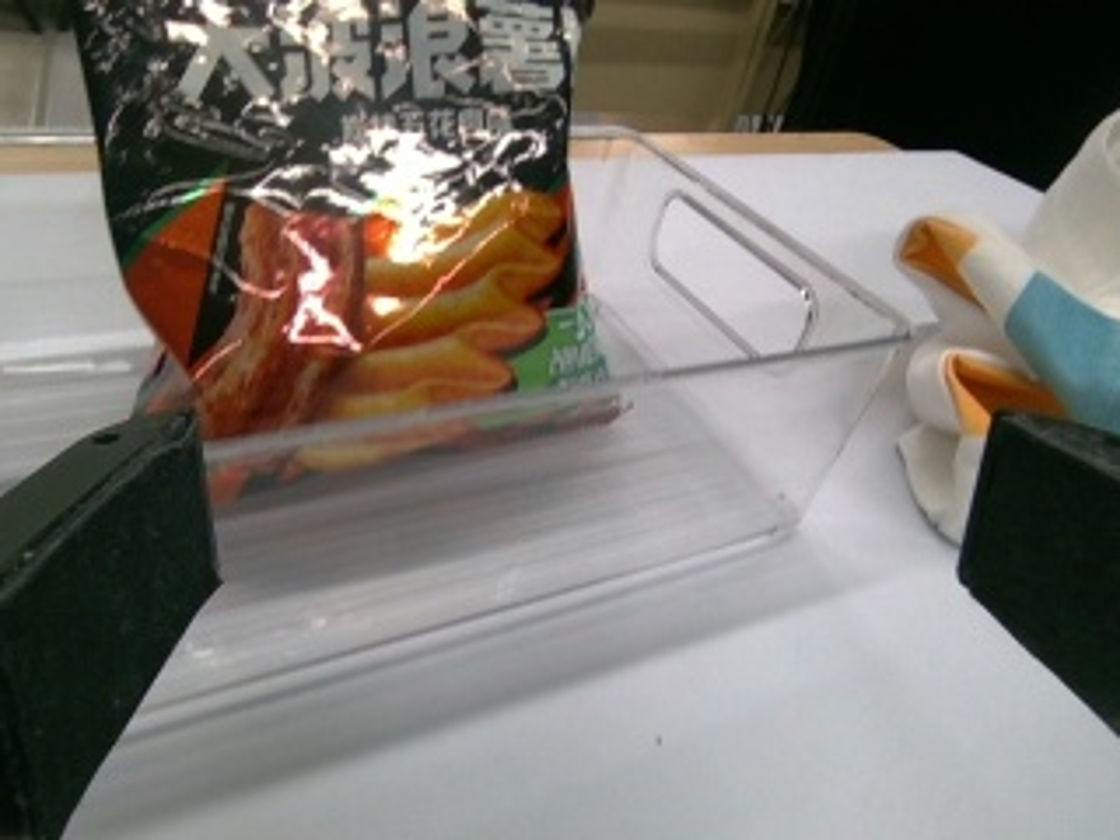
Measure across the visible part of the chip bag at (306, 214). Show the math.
Physical size ≈ 10.7 cm
Opposite edges: (110, 222), (572, 204)
Size in pixels = √((572 − 110)² + (222 − 204)²) = 462 px
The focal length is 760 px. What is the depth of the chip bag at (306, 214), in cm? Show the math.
Depth = focal length × physical size / size in pixels = 760 × 10.7 / 462 = 17.6 cm
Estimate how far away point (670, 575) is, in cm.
23.5
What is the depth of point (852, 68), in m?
1.456
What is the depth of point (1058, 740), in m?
0.207
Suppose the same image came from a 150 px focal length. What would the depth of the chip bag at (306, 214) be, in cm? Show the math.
Depth = focal length × physical size / size in pixels = 150 × 10.7 / 462 = 3.5 cm
